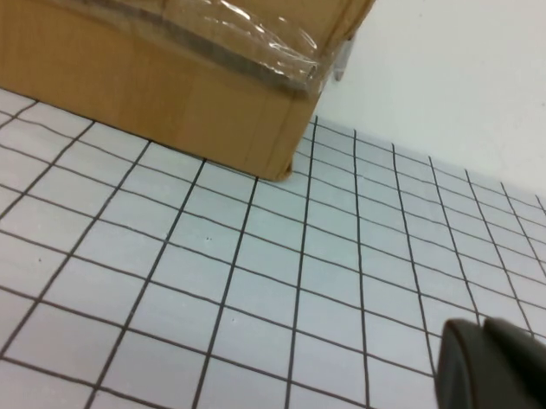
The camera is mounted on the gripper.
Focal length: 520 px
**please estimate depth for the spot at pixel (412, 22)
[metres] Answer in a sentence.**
The depth of the spot at pixel (412, 22) is 0.561 m.

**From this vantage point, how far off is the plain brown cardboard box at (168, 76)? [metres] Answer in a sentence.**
Measured from the camera, the plain brown cardboard box at (168, 76) is 0.413 m away.

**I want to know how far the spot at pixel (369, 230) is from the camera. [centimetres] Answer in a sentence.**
The range from the camera to the spot at pixel (369, 230) is 46.2 cm.

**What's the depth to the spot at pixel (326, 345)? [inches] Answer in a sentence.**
Along the camera's viewing axis, the spot at pixel (326, 345) is 13.1 in out.

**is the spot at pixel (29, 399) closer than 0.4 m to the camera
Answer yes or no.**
yes

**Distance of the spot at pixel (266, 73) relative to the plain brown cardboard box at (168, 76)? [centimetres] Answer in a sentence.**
Between the plain brown cardboard box at (168, 76) and the spot at pixel (266, 73), the distance is 7.7 cm.

